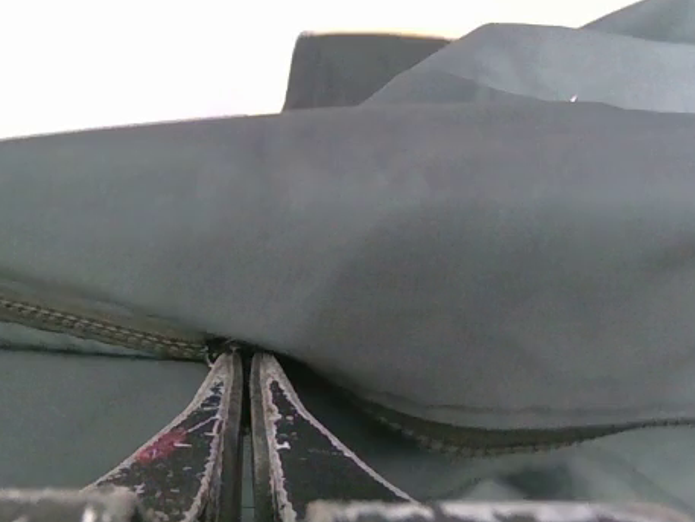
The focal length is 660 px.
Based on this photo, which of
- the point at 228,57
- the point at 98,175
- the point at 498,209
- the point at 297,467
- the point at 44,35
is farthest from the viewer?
the point at 228,57

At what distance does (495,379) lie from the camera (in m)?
0.183

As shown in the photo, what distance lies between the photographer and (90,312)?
0.157 metres

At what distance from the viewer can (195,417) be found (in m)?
0.100

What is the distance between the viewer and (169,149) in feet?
0.511

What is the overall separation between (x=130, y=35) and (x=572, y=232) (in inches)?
14.40

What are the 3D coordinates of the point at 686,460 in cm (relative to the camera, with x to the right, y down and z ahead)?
(10.1, 6.0, 20.9)

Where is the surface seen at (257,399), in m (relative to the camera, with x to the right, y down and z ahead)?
(-0.016, 0.024, 0.112)

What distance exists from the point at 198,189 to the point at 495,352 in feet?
0.291

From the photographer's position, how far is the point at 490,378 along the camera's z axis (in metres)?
0.182

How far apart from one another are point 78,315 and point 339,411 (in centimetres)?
7.4

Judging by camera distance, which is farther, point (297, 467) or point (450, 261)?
point (450, 261)

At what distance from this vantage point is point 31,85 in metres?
0.416

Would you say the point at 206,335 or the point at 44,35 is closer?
the point at 206,335

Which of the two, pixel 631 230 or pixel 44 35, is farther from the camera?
pixel 44 35

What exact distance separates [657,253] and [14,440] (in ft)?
0.589

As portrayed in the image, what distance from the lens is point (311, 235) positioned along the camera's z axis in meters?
0.159

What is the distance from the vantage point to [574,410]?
190mm

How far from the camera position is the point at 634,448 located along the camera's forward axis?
0.211 m

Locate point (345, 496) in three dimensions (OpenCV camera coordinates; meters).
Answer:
(0.000, 0.027, 0.075)

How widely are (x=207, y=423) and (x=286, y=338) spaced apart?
0.197ft

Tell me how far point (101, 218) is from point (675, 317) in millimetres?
156

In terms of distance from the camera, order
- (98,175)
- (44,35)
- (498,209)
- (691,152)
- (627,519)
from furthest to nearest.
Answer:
(44,35) → (691,152) → (498,209) → (98,175) → (627,519)
